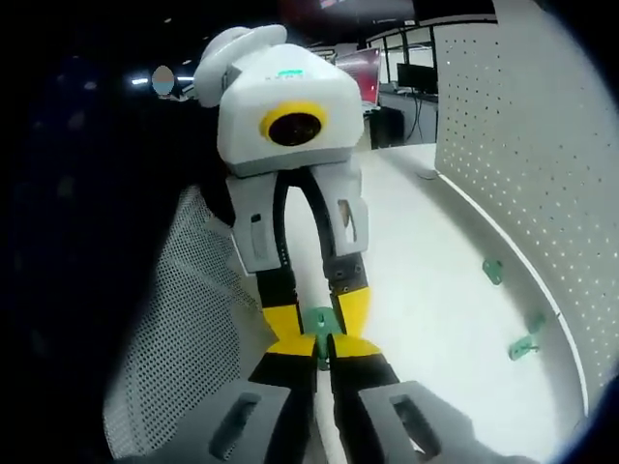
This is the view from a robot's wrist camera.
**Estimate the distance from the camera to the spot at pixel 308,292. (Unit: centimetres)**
27

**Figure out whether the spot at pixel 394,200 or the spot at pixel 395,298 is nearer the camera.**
spot at pixel 395,298

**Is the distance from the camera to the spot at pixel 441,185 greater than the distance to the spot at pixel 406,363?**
Yes.

